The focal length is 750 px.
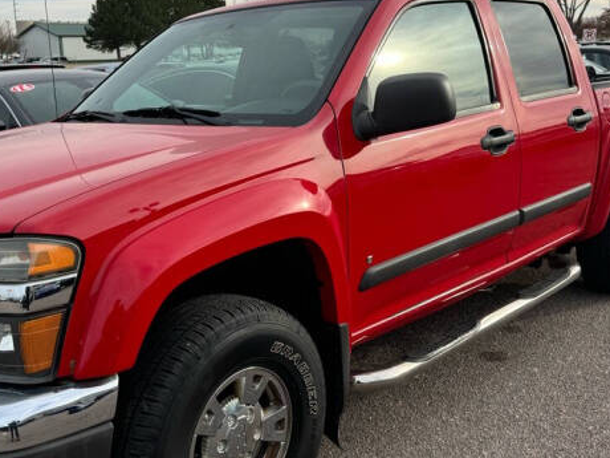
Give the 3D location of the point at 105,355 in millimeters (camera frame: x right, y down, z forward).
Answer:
(-518, 327, 1907)

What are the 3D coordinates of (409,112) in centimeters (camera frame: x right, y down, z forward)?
(35, -40, 259)

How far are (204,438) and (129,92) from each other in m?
1.75

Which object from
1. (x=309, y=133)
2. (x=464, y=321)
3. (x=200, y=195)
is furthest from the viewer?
(x=464, y=321)

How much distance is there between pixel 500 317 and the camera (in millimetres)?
3535

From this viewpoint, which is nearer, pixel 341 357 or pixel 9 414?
pixel 9 414

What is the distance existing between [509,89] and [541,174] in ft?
1.50

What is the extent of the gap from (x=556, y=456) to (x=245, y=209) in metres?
1.70

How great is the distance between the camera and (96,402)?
1.89 metres

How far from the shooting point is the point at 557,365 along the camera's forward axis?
393 cm

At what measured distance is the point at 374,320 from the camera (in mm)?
2948

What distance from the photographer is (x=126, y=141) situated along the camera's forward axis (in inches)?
103

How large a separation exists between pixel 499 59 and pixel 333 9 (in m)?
0.93

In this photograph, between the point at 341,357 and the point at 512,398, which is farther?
the point at 512,398

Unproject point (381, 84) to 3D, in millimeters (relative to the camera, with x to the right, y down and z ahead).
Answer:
(257, -495, 2603)

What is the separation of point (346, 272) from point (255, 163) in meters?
0.56

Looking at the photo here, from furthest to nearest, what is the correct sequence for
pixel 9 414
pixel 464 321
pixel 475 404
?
1. pixel 464 321
2. pixel 475 404
3. pixel 9 414

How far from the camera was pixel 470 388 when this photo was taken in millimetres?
3683

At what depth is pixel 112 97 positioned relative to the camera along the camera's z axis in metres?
3.40

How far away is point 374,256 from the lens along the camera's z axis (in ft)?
9.19

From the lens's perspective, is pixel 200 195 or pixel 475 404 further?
pixel 475 404

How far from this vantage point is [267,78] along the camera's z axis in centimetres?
297

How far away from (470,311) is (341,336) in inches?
82.7
